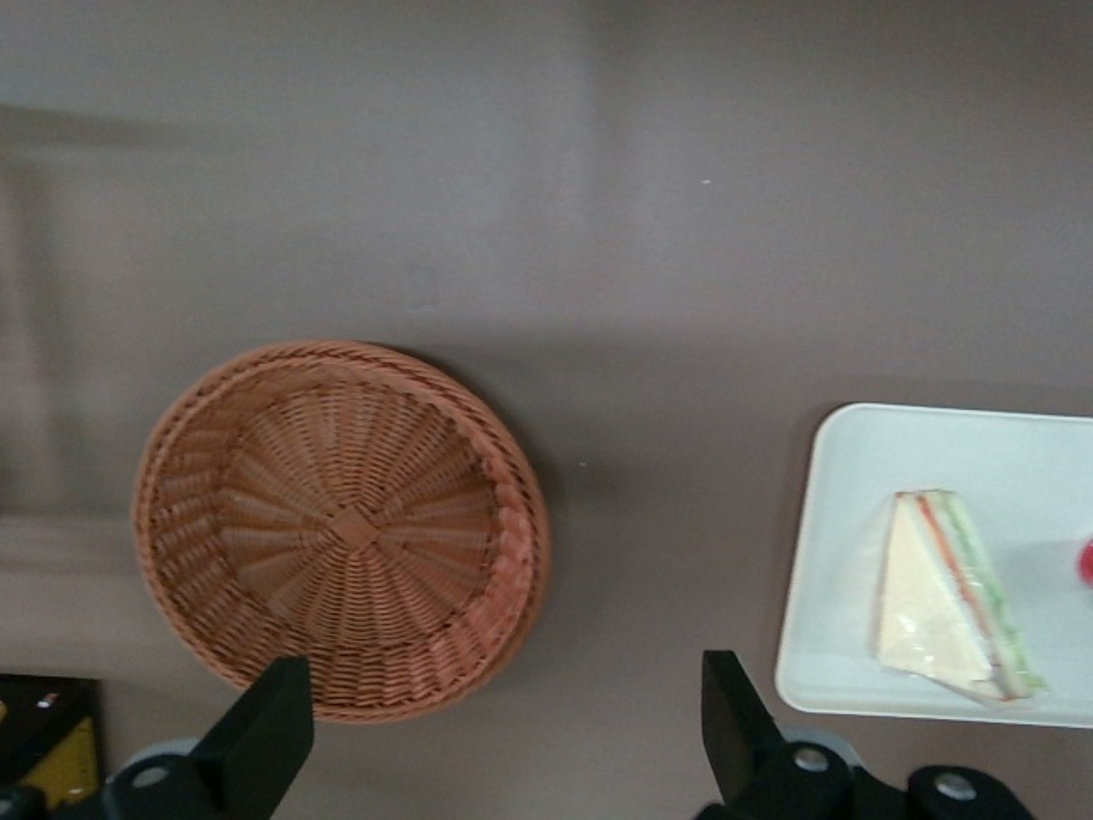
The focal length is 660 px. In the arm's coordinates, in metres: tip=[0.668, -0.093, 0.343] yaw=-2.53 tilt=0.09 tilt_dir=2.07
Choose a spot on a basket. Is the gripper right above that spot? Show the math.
Basket: pixel (339, 511)
Going straight down, the gripper lands at: (537, 372)
Offset right in the image ~ -0.155 m
Offset up in the image ~ -0.105 m
Image right, in the arm's axes = (cos(yaw), sin(yaw)) = (cos(-2.53), sin(-2.53)) = (-0.819, -0.574)
Image up, in the arm's axes = (-sin(yaw), cos(yaw)) = (0.574, -0.819)
Move = offset right * image right + offset up * image up = -0.155 * (-0.819, -0.574) + (-0.105) * (0.574, -0.819) = (0.067, 0.175) m
New position = tip + move = (0.668, -0.093) + (0.067, 0.175) = (0.735, 0.082) m
Length of the move = sqrt(0.067**2 + 0.175**2) = 0.187 m
Lined up (within 0.02 m)? 0.187 >= 0.02, so no
